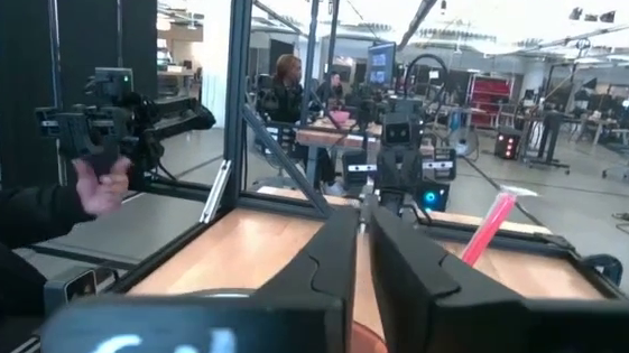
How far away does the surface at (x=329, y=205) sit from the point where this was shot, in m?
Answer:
Approximately 0.88 m.
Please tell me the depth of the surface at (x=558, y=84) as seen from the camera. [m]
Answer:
Approximately 4.43 m.
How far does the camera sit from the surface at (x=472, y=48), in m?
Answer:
Approximately 4.44 m.
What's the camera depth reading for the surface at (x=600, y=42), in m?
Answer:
Approximately 4.26 m.
